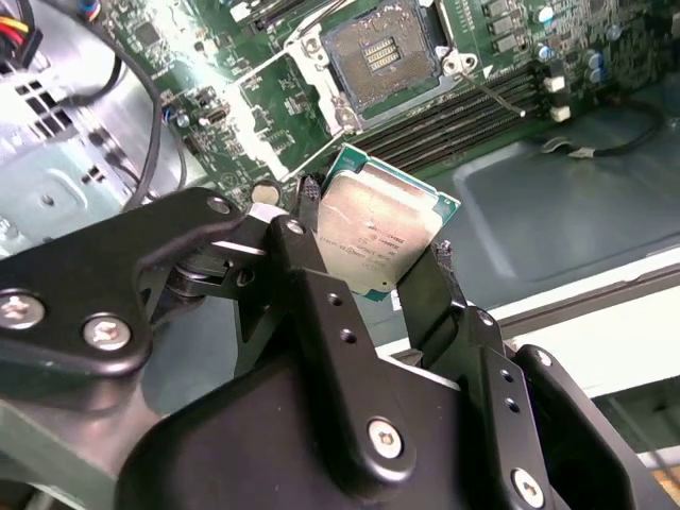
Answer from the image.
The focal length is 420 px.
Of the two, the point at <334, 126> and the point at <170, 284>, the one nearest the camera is the point at <170, 284>.
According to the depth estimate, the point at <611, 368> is 46.2 centimeters from the camera.
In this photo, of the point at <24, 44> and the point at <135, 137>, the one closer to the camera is the point at <24, 44>.
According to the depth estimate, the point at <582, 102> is 27.1 centimeters from the camera.
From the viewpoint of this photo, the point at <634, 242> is 18.6 centimeters away.
